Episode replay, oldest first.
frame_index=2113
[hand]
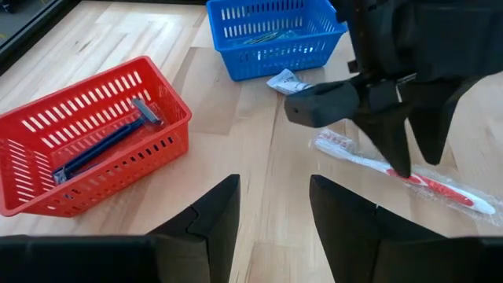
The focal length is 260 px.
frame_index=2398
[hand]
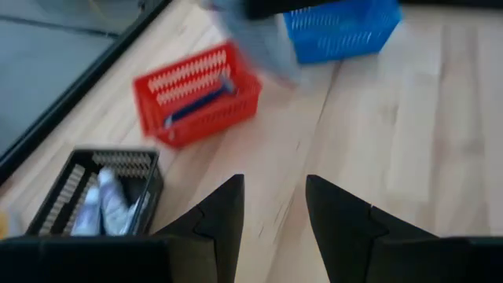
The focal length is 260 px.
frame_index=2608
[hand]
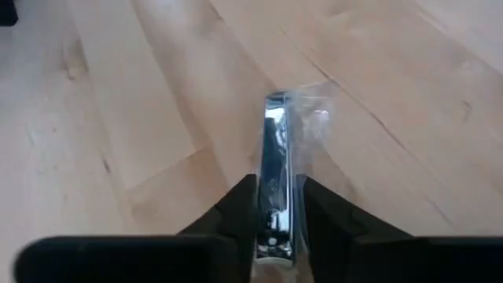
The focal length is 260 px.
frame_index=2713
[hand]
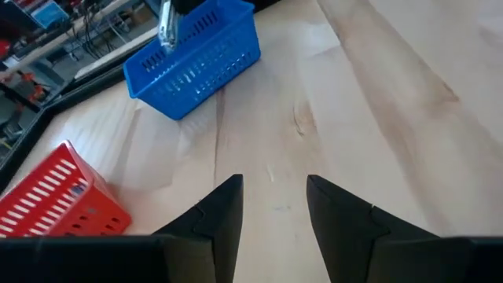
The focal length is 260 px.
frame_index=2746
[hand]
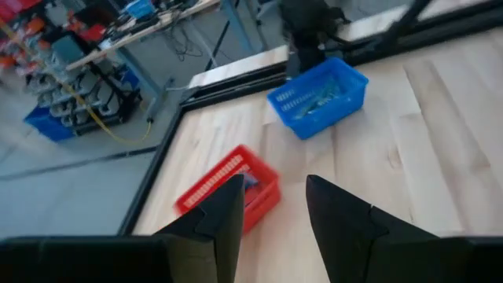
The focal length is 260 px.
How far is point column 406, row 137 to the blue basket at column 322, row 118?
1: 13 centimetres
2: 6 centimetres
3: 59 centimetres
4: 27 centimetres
1
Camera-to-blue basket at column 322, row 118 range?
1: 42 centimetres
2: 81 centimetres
1
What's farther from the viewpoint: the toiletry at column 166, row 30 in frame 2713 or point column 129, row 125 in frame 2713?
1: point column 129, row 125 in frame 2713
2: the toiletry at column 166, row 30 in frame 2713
1
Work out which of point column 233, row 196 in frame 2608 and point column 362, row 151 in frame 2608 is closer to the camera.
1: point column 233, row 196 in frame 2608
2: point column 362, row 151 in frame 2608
1
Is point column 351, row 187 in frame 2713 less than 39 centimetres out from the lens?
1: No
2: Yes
2
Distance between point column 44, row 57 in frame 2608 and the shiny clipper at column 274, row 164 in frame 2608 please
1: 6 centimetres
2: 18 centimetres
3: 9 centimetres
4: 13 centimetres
2
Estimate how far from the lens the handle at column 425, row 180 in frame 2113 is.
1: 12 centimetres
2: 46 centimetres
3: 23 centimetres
3
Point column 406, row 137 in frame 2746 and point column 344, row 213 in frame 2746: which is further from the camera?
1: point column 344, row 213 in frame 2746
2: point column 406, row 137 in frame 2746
2
